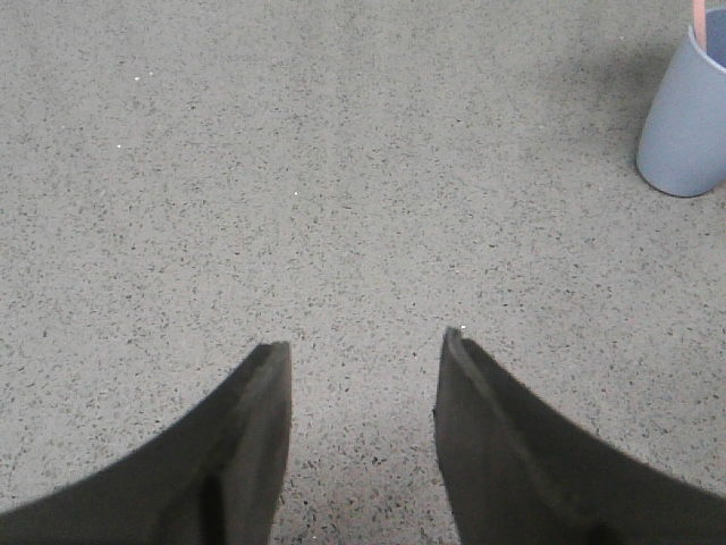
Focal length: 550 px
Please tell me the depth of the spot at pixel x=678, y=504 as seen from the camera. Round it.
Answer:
6 centimeters from the camera.
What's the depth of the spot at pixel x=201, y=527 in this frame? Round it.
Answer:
Depth: 7 centimeters.
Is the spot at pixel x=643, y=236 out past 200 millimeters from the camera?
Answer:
yep
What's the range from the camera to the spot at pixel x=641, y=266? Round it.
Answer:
About 36 centimeters from the camera.
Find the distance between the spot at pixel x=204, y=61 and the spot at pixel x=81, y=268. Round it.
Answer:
Somewhere around 21 centimeters.
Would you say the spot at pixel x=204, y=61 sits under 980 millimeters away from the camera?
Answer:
yep
